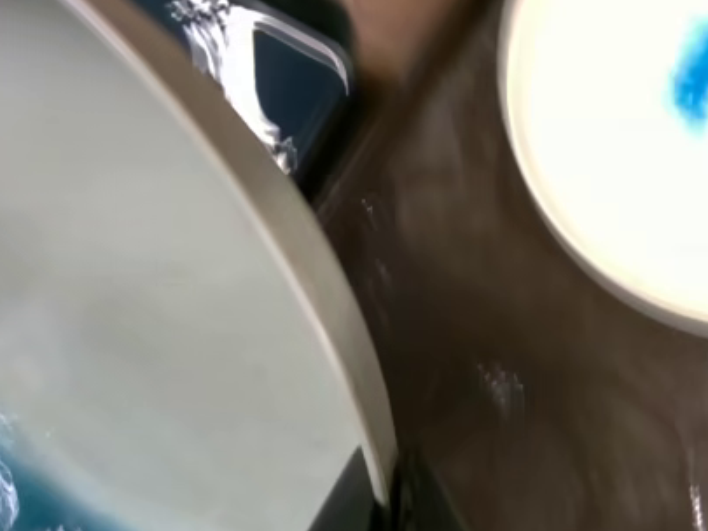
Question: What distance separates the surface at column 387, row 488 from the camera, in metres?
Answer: 0.076 m

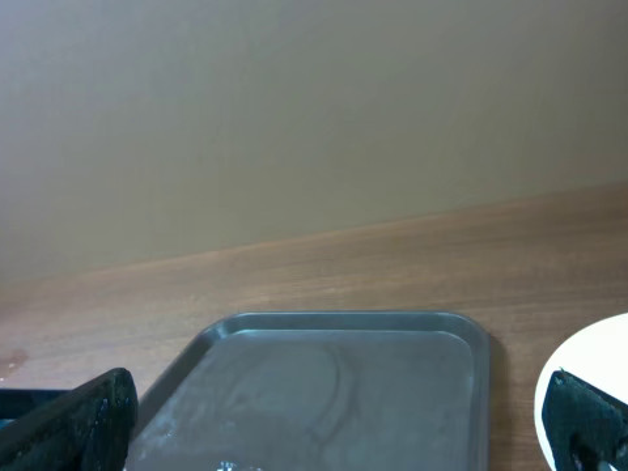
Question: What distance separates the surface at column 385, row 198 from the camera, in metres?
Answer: 0.614 m

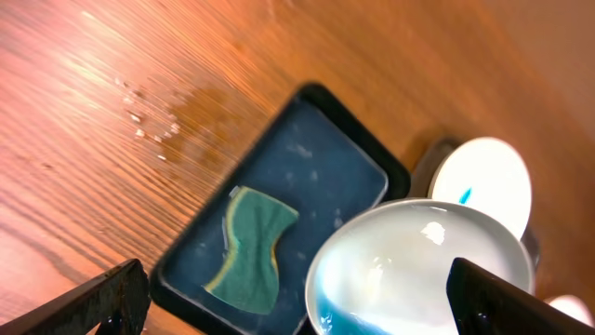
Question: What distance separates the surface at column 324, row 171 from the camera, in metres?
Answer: 0.369 m

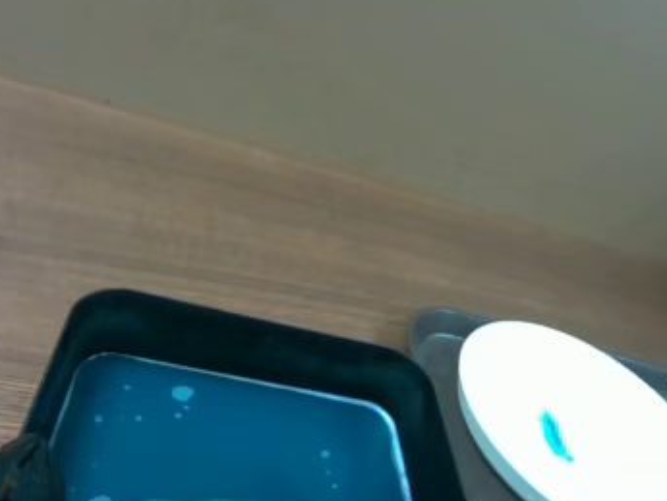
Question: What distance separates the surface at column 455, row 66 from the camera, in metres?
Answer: 0.598 m

